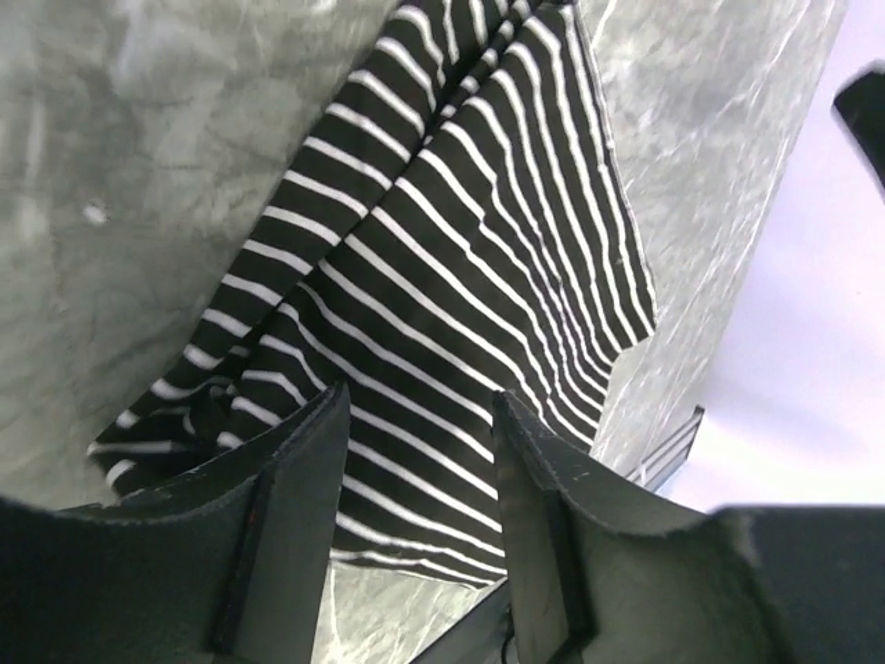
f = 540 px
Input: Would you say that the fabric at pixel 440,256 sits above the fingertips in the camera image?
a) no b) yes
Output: b
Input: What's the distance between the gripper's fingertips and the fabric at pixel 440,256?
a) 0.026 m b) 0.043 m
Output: b
